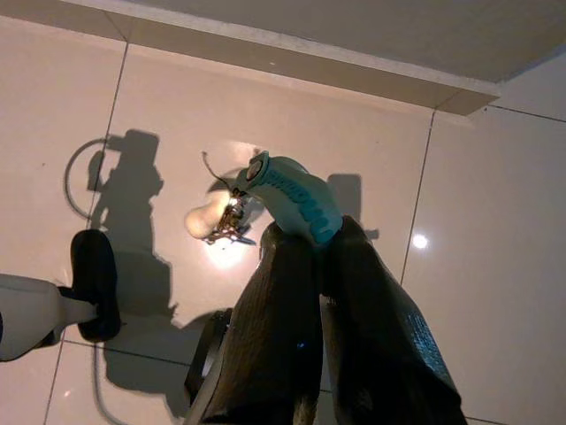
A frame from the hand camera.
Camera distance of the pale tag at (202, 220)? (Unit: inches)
24.3in
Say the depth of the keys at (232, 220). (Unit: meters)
0.629m
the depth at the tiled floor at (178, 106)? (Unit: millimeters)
645mm
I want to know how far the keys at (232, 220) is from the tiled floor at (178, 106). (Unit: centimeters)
23.0cm
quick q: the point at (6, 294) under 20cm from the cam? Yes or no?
no
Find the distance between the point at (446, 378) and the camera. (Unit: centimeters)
6.2cm
